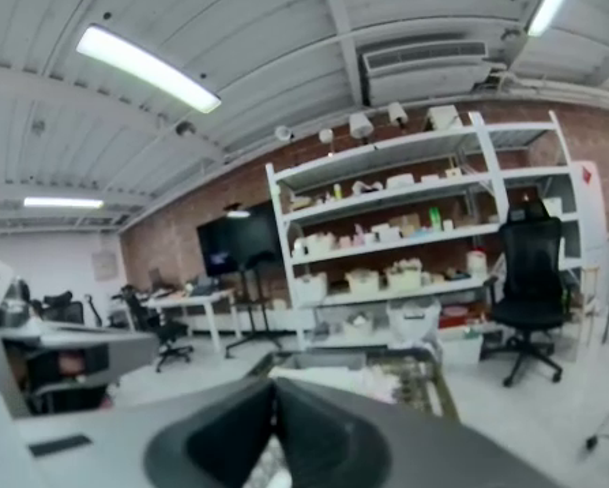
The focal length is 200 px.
Q: hey which is further back, the surface at (428, 367) or the surface at (274, 177)
A: surface at (274, 177)
Q: Point to any table. (Use "None" if it's out of view.)
A: (433, 378)
